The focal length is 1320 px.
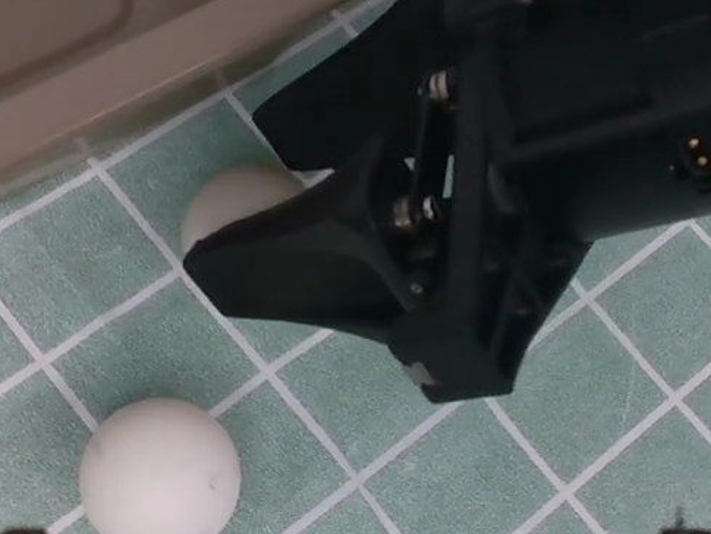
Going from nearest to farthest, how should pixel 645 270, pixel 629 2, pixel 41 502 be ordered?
pixel 629 2, pixel 41 502, pixel 645 270

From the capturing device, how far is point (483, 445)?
37.1 cm

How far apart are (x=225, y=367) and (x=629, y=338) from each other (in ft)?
0.405

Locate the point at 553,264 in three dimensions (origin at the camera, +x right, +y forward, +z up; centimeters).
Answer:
(4.1, 27.7, 0.0)

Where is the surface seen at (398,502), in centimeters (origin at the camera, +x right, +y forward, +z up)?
(1.2, 35.8, -6.4)

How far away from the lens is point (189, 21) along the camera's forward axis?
11.72 inches

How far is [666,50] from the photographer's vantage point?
24.1 centimetres

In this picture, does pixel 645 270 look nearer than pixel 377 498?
No

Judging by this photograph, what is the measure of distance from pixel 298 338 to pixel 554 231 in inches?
4.53

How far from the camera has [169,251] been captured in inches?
14.67

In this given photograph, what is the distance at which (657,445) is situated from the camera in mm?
385

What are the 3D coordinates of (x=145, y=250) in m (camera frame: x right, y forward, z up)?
(-0.059, 0.371, 0.005)

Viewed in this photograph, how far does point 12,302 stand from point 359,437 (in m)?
0.101

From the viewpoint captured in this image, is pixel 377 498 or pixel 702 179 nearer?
pixel 702 179

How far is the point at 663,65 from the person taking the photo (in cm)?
24.2

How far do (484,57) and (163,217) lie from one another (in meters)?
0.138

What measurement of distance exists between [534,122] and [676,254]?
0.168 meters

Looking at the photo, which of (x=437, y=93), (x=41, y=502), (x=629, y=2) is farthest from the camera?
(x=41, y=502)

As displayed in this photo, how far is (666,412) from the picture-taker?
39.0 centimetres

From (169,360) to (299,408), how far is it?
3.8 centimetres

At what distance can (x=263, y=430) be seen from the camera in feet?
1.170

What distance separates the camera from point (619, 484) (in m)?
0.376

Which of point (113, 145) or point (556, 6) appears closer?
point (556, 6)
